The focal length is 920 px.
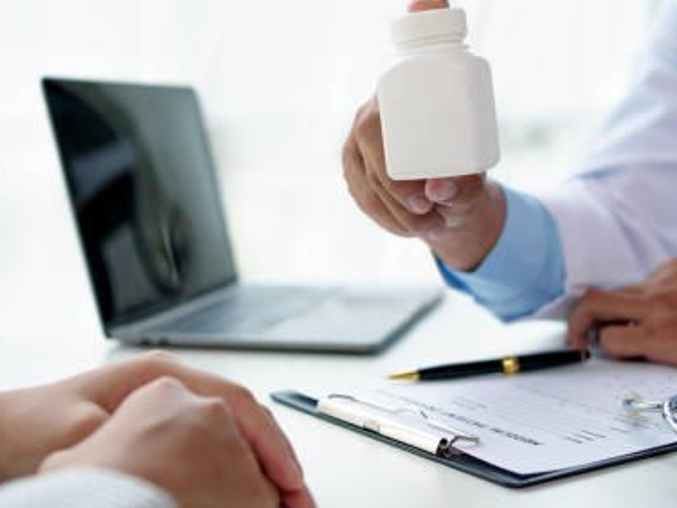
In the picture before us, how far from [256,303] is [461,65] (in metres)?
0.64

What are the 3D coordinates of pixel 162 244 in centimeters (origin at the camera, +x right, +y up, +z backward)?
(-22, 1, -114)

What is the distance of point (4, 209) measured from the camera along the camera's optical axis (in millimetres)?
1507

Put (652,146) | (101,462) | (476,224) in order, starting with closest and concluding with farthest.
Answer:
(101,462)
(476,224)
(652,146)

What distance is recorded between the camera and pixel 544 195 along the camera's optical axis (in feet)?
3.54

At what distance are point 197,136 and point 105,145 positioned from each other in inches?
12.6

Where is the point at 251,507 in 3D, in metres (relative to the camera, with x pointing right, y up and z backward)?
(-0.04, -0.13, -0.45)

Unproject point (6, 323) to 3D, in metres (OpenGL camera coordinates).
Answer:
(-0.41, -0.09, -1.12)

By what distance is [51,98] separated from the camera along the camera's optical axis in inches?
39.4

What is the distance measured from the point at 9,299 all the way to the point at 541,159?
38.2 inches

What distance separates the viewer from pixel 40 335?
40.8 inches

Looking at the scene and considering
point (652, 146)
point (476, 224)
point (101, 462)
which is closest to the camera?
point (101, 462)

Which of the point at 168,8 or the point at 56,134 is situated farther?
the point at 168,8

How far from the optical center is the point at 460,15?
0.59m

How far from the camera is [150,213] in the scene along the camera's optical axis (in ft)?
3.70

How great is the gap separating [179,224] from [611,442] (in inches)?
28.3

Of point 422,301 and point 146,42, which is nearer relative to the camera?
point 422,301

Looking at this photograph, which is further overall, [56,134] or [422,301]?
[422,301]

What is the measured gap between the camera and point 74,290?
1.58 meters

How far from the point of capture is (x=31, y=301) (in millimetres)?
1500

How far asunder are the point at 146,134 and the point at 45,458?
75 cm

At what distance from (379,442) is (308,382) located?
181 mm

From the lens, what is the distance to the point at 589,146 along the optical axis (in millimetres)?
1216
